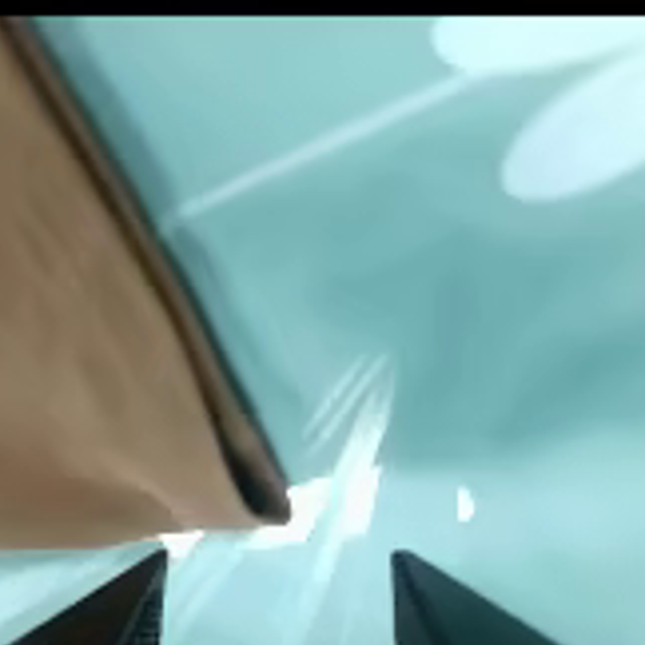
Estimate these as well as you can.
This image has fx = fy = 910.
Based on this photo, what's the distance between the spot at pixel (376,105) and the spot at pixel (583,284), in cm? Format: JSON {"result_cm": 4.3}
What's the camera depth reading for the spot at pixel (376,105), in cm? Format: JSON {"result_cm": 14.7}
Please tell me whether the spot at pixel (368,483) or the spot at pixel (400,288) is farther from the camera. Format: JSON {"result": "spot at pixel (368,483)"}
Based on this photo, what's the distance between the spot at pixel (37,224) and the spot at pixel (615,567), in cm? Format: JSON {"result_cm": 13.7}
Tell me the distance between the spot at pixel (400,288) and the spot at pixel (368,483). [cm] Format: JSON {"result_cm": 5.1}
